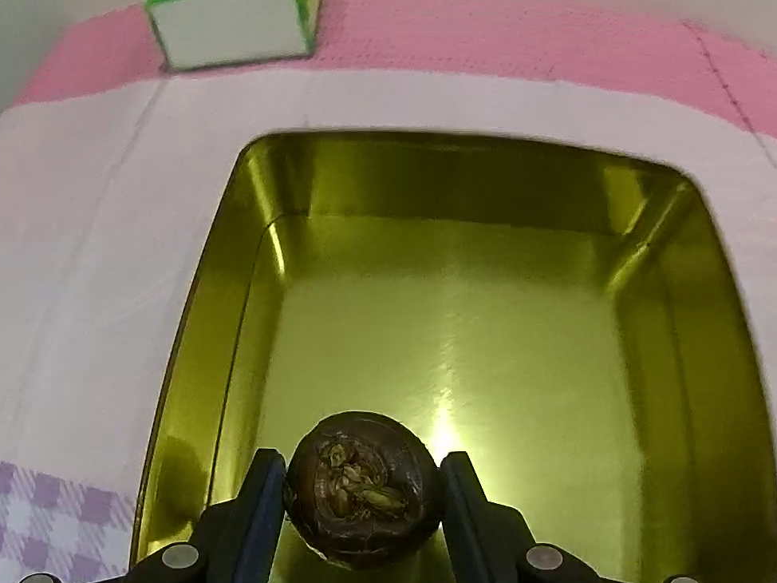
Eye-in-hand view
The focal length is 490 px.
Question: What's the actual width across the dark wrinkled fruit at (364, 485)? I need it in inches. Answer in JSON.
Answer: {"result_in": 1.5}

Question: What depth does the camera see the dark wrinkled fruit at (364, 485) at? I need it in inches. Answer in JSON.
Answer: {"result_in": 4.2}

